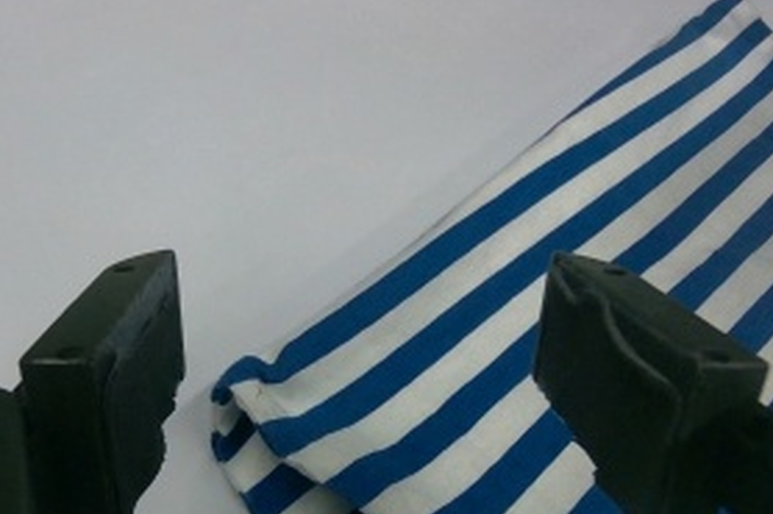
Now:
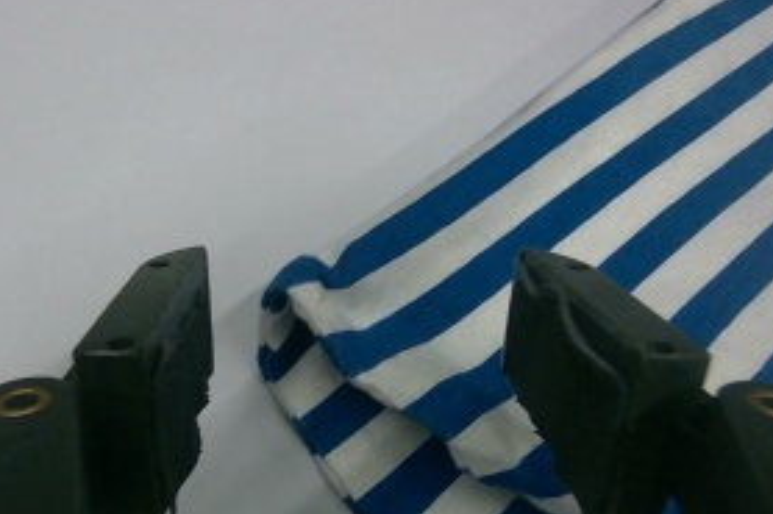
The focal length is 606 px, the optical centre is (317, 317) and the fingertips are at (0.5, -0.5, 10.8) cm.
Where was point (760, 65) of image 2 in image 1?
[637, 179]
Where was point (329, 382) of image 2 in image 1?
[269, 462]
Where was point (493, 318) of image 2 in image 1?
[410, 402]
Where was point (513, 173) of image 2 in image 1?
[426, 279]
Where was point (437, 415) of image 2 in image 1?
[352, 488]
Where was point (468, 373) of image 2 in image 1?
[383, 451]
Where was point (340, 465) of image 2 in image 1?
out of view
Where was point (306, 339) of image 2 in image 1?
[248, 427]
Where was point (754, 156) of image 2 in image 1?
[632, 258]
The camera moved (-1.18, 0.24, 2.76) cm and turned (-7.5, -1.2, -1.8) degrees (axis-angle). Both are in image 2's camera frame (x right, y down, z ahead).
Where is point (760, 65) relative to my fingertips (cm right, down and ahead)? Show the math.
In image 1: (637, 179)
Lens distortion: small
Corrected for the turn = (637, 179) rotated by (7.5, 1.2, 1.8) degrees = (672, 101)
Disparity in x = 672 - 760 = -88 px
Pixels from centre = 672 - 317 = 355 px
Depth = (focal length · move right - pixels from centre · move ahead) / disparity = (606 · (-1.18) - 355 · 2.76) / (-88) = (-715.08 - 979.8) / (-88) = -1694.88 / (-88) = 19.3 cm
Right of the camera ≈ 14.3 cm
Down from the camera ≈ -8.1 cm
Offset = (right, down, depth) - fingertips = (14.3, -8.1, 19.3) - (0.5, -0.5, 10.8) = (13.8, -7.6, 8.5) cm
Between the fingers? no
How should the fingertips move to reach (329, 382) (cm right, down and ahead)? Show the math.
In image 1: (269, 462)
Lens distortion: small
Corrected for the turn = (269, 462) rotated by (7.5, 1.2, 1.8) degrees = (279, 379)
Disparity in x = 279 - 329 = -50 px
Pixels from centre = 279 - 317 = -38 px
Depth = (focal length · move right - pixels from centre · move ahead) / disparity = (606 · (-1.18) - (-38) · 2.76) / (-50) = (-715.08 - (-104.88)) / (-50) = -610.2 / (-50) = 12.2 cm
Right of the camera = (x - centre x) · depth / focal length = (329 - 317) · 12.2 / 606 = 0.2 cm
Down from the camera = (y - centre y) · depth / focal length = (382 - 317) · 12.2 / 606 = 1.3 cm
Offset = (right, down, depth) - fingertips = (0.2, 1.3, 12.2) - (0.5, -0.5, 10.8) = (-0.3, 1.8, 1.4) cm
Between the fingers? no
